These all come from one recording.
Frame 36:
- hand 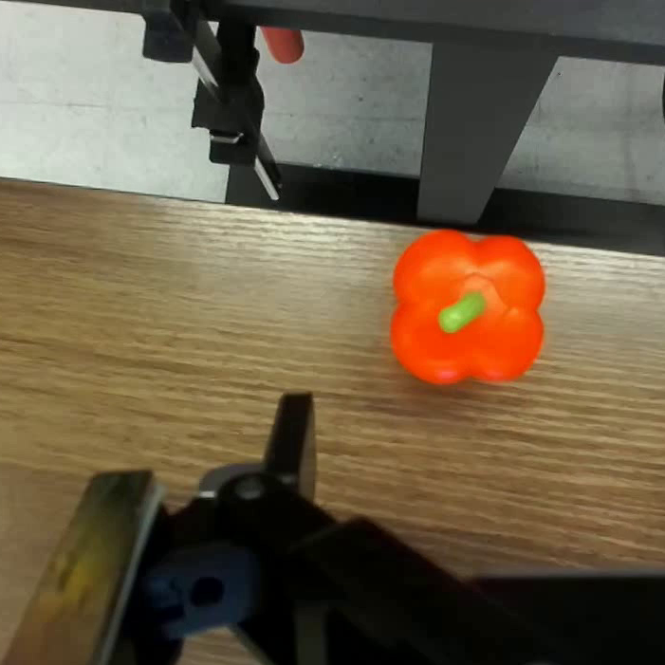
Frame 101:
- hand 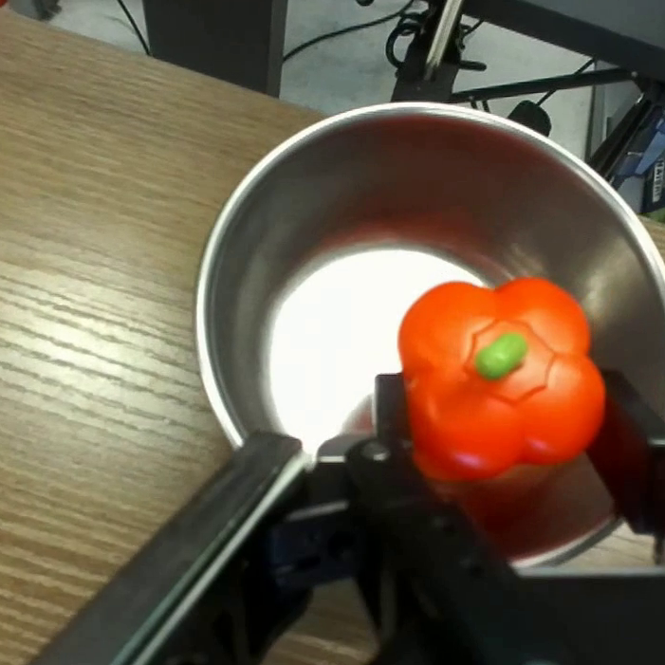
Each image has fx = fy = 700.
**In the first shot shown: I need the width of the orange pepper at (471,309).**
4 cm

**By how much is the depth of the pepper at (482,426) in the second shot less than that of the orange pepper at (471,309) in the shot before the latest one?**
4 cm

